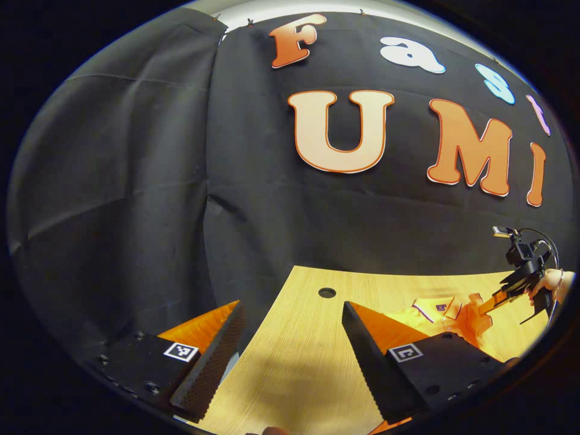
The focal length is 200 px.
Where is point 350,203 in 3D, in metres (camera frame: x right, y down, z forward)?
(0.202, -0.052, 0.621)

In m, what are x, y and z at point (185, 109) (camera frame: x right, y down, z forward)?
(-0.335, -0.394, 0.462)

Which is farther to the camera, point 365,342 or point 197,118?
point 197,118

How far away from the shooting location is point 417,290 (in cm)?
52.7

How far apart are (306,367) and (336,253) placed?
0.48 m

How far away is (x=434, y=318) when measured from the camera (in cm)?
36.4

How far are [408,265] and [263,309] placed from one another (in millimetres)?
635

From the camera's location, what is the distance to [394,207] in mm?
569

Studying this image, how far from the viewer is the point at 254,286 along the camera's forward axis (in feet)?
2.41

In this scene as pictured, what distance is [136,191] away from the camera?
39.9 centimetres

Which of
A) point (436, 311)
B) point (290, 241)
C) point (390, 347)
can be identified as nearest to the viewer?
point (390, 347)

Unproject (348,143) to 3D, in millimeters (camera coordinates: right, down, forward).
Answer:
(183, -268, 553)

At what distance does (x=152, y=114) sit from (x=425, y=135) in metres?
0.82

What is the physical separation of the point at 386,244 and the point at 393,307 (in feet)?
0.84

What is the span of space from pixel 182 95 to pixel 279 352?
867 mm

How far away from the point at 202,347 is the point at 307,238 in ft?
2.14

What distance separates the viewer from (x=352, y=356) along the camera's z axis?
31.1cm

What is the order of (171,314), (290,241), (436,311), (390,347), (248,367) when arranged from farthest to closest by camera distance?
(290,241), (171,314), (436,311), (248,367), (390,347)

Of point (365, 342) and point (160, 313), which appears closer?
point (365, 342)

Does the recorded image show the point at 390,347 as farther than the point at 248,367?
No

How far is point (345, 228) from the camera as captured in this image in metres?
0.66

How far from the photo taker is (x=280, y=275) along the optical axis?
29.19 inches

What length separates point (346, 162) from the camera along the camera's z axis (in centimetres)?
57.4
